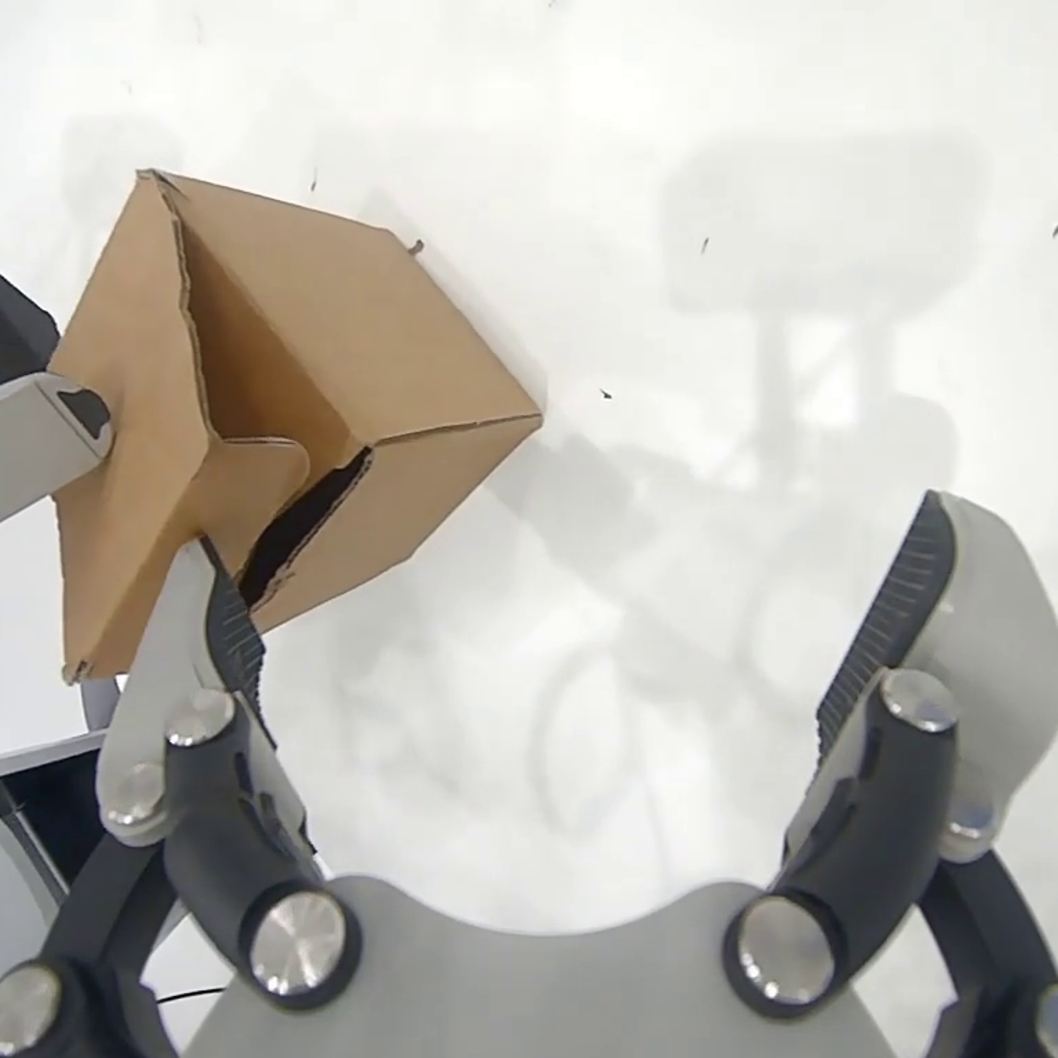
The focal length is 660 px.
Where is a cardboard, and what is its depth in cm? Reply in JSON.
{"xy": [306, 406], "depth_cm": 12.4}
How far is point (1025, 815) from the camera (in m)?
0.163
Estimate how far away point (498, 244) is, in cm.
18.6
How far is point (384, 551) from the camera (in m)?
0.189
